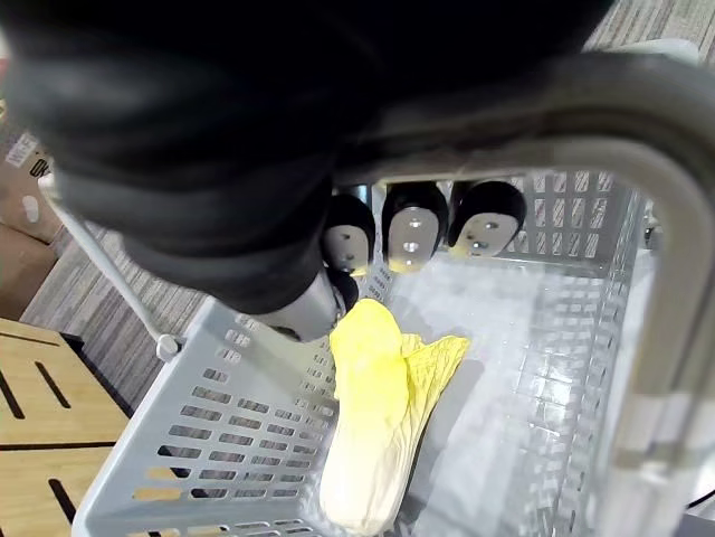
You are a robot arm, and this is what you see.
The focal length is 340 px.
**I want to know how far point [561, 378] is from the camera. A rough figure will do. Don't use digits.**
thirty-one centimetres

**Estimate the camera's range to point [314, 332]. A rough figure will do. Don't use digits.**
eleven centimetres

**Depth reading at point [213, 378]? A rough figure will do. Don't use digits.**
twenty-seven centimetres

